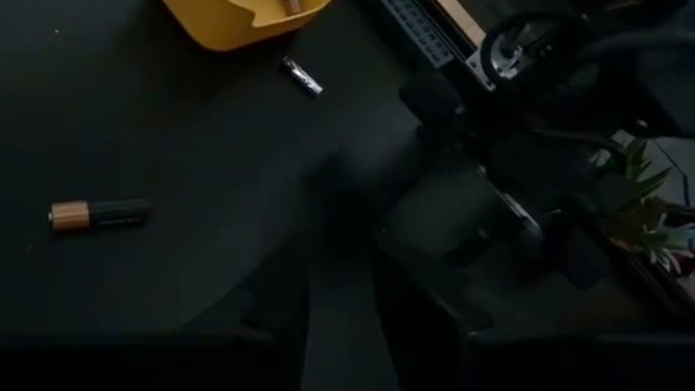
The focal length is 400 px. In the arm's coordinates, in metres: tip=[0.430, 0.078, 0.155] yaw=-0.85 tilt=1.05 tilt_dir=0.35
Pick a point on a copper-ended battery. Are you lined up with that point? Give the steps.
Copper-ended battery: at (99, 213)
Where the gripper would land if lowered straight down: (173, 343)
Offset right in the picture ~ -0.054 m
Offset up in the picture ~ 0.057 m
Picture right, in the arm's axes = (cos(yaw), sin(yaw)) = (cos(-0.85), sin(-0.85)) = (0.660, -0.751)
Picture up, in the arm's axes = (-sin(yaw), cos(yaw)) = (0.751, 0.660)
Move = offset right * picture right + offset up * picture up = -0.054 * (0.660, -0.751) + 0.057 * (0.751, 0.660) = (0.007, 0.078) m
New position = tip + move = (0.430, 0.078) + (0.007, 0.078) = (0.437, 0.156) m
Distance to move = sqrt(0.007**2 + 0.078**2) = 0.078 m
Lined up (within 0.02 m)? 0.078 >= 0.02, so no
